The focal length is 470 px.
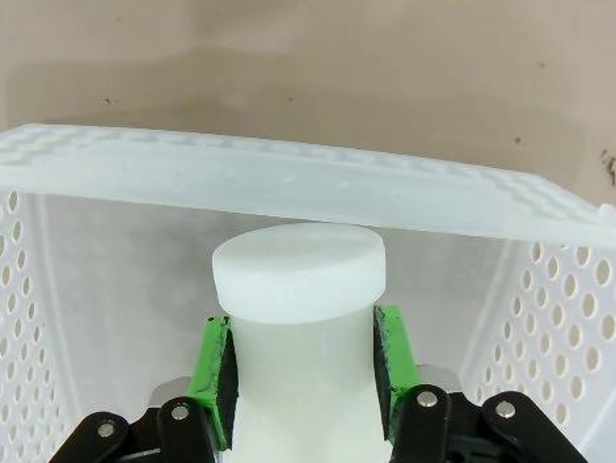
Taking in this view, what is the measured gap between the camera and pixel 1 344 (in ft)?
0.49

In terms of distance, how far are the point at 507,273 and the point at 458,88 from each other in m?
0.08

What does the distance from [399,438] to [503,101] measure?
123 millimetres

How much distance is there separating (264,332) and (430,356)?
0.10 metres

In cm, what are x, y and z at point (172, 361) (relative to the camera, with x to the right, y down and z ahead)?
(-6.0, 5.7, 20.0)

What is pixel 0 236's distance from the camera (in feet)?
0.47

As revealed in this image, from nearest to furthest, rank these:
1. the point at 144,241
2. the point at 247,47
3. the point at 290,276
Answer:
the point at 290,276, the point at 247,47, the point at 144,241

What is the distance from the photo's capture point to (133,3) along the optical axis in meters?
0.14

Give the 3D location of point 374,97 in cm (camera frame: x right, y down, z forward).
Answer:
(2.2, -4.5, 15.6)

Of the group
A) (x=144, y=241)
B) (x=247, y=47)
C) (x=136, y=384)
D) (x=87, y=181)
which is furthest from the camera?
(x=136, y=384)

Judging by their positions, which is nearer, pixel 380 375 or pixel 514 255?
pixel 380 375

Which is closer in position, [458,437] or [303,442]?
[458,437]

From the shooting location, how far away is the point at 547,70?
15.2cm

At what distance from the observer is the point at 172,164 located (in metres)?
0.09

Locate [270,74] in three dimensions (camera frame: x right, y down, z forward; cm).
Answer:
(-1.2, -5.2, 15.1)

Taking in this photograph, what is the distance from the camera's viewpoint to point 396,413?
0.11 metres

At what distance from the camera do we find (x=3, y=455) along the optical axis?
0.15m

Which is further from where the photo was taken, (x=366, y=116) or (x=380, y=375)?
(x=366, y=116)

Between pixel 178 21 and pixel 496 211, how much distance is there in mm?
114

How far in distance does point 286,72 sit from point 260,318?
0.261 feet

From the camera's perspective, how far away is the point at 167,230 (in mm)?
172

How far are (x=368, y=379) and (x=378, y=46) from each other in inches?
4.20

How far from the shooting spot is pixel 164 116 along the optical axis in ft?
0.51
